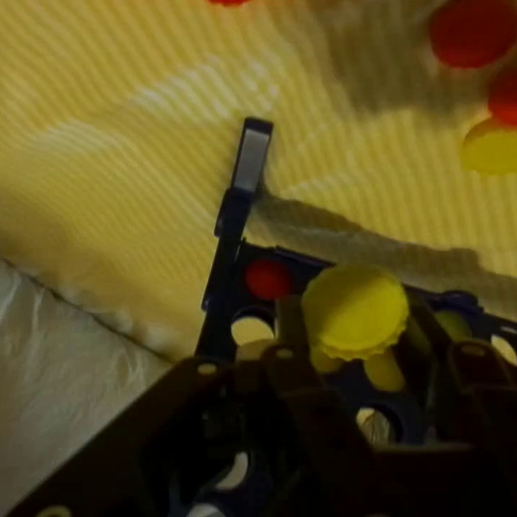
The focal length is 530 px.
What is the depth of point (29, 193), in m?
0.347
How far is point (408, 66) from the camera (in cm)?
21.5
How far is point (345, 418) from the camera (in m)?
0.096
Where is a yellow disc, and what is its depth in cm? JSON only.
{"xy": [355, 308], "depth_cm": 14.7}
